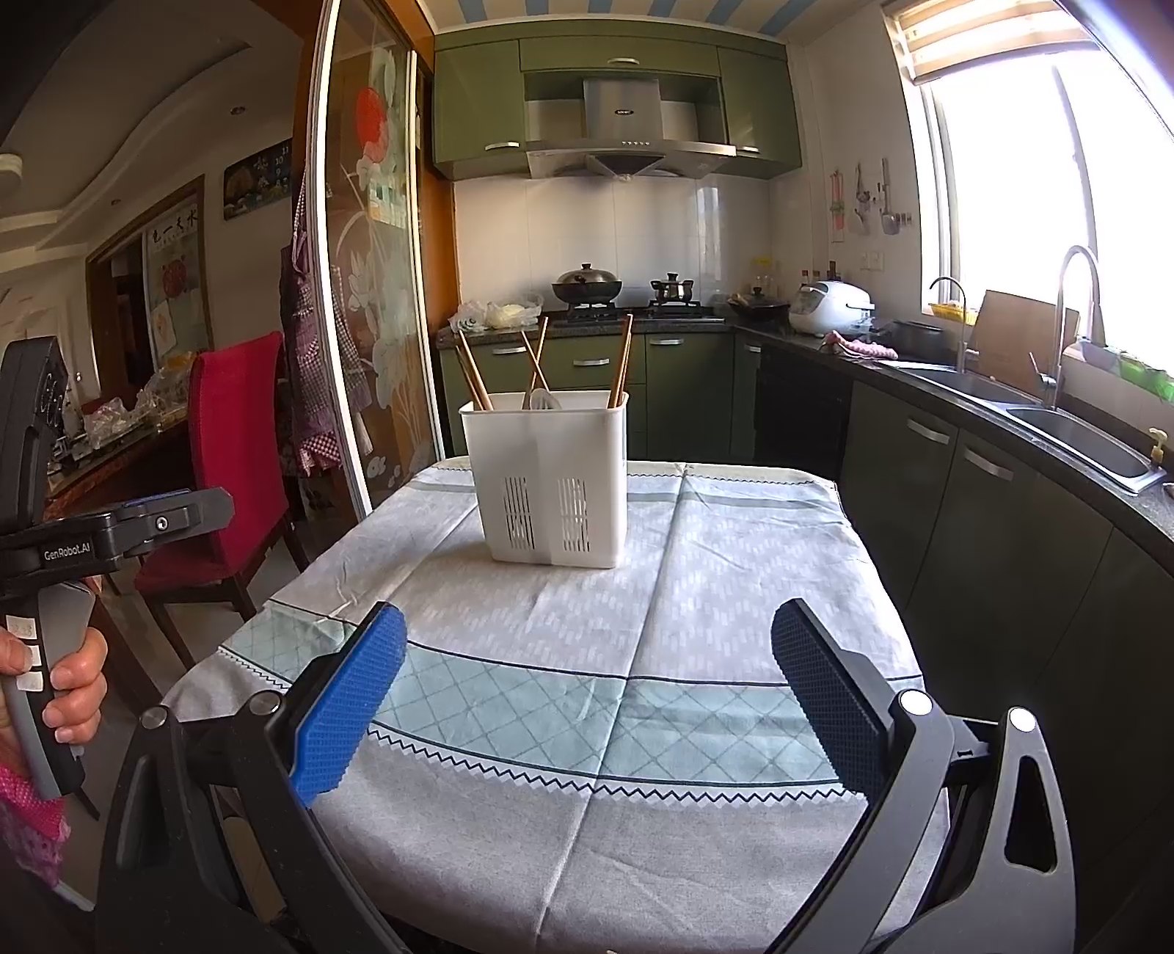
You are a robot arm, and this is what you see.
What's the white bucket's width? -> 138 mm.
How far off is the white bucket from whoever took this picture? -> 388 mm.
